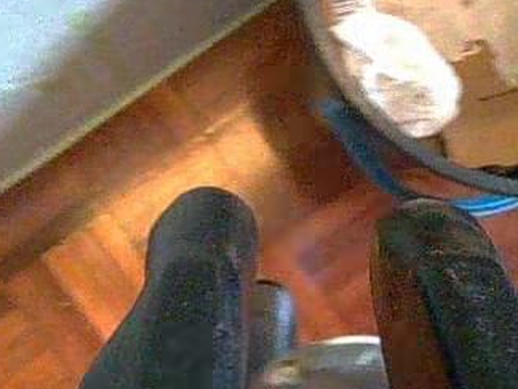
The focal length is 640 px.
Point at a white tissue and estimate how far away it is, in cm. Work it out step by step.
Pixel: (408, 80)
Opposite edges: (353, 15), (445, 125)
Size in pixels = √((445 − 353)² + (125 − 15)²) = 143 px
Real size ≈ 10.5 cm
Distance from the camera = focal length × real size ÷ size in pixels = 640 × 10.5 ÷ 143 = 47.0 cm
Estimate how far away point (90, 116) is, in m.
0.58
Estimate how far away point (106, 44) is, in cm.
44.6
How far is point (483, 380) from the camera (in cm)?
6.1
